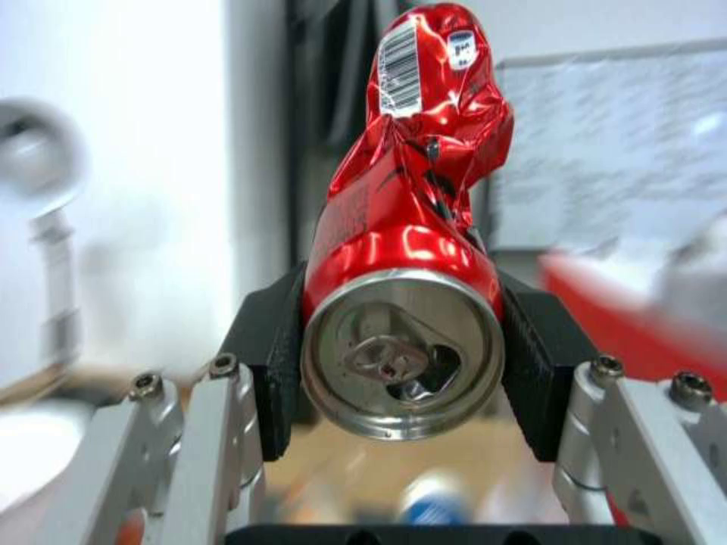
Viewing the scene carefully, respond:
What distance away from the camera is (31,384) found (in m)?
0.836

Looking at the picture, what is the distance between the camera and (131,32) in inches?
29.43

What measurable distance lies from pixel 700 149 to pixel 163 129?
272.8 centimetres

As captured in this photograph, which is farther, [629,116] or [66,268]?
[629,116]

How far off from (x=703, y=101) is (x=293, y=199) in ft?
8.164

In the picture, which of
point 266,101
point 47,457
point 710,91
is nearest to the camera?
point 47,457

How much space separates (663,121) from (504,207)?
0.938 meters

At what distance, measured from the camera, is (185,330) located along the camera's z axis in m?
0.779

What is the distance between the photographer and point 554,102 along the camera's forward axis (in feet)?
7.335

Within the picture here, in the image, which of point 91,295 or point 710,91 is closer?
point 91,295

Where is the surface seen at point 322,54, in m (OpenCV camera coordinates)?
(-0.101, -0.386, 0.867)

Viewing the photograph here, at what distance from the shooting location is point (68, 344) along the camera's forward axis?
0.723m

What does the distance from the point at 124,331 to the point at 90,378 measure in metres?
0.120

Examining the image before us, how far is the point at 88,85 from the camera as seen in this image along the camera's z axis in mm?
782

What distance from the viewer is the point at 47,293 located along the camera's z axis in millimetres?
879

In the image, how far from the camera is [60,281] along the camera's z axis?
77.0cm

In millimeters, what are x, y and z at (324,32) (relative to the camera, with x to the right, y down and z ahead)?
(-95, -422, 861)

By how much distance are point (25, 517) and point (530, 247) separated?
2445 millimetres

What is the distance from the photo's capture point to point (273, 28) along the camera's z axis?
2.958 feet

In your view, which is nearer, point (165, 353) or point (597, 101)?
point (165, 353)

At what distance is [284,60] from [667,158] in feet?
7.769

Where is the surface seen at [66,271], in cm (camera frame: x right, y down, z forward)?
(-70.4, -0.2, 85.8)

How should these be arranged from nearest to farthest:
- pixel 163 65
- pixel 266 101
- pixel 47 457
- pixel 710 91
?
pixel 47 457 → pixel 163 65 → pixel 266 101 → pixel 710 91
